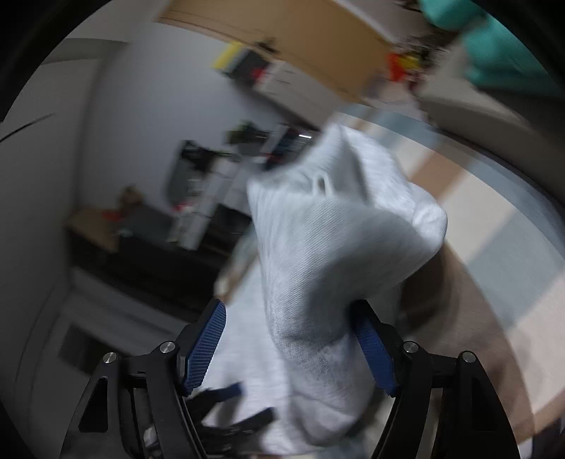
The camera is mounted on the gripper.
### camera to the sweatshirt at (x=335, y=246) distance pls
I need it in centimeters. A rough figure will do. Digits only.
7

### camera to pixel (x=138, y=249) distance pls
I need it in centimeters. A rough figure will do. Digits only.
192

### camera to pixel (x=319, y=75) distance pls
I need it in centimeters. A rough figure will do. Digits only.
135

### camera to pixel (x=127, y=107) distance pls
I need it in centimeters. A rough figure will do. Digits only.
140

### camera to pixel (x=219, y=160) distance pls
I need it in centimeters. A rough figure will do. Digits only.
140

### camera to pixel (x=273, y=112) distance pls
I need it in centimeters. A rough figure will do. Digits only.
158

